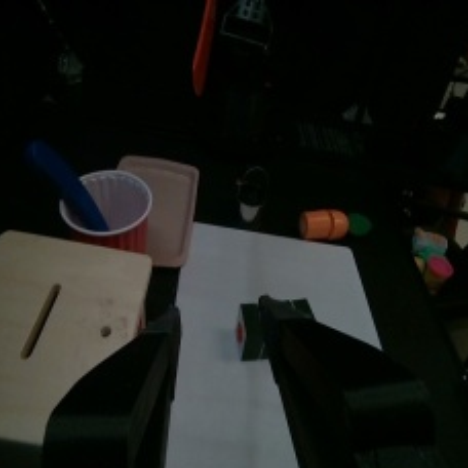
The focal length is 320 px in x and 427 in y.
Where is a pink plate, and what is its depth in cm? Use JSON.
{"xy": [173, 206], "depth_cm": 55.5}
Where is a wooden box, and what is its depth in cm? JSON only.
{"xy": [42, 329], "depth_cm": 26.2}
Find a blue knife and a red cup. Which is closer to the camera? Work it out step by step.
Blue knife: pixel (66, 175), depth ~ 33.9 cm
Red cup: pixel (111, 206), depth ~ 40.6 cm
Depths: 33.9 < 40.6
Answer: blue knife
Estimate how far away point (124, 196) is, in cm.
40.0
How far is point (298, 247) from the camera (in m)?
0.521
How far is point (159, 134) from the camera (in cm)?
70.2
